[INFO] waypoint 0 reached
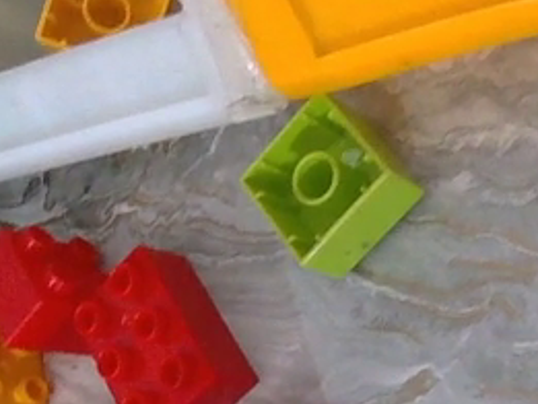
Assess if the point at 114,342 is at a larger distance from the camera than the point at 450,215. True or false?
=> true
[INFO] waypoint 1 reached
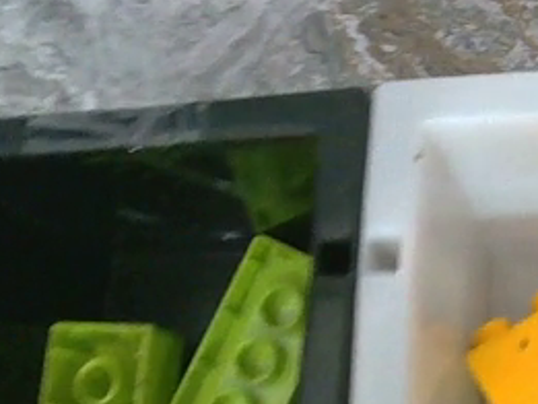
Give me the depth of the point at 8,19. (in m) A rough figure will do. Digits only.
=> 0.32
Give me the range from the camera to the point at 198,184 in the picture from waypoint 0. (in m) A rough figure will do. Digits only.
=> 0.25
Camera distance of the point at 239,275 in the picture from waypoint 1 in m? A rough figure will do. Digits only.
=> 0.23
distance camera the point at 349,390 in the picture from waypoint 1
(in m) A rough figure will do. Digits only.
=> 0.14
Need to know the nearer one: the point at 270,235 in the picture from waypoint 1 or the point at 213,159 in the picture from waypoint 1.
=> point at 213,159 in the picture from waypoint 1
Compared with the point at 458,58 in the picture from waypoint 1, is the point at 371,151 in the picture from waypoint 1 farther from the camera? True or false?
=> false
